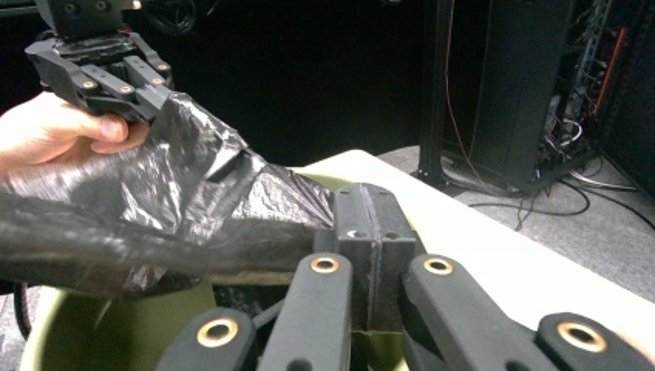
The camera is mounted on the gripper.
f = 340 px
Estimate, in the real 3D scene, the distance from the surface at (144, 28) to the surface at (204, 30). 16.8 cm
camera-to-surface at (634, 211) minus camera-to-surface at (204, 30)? 47.7 cm
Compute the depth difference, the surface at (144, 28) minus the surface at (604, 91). -65.6 cm
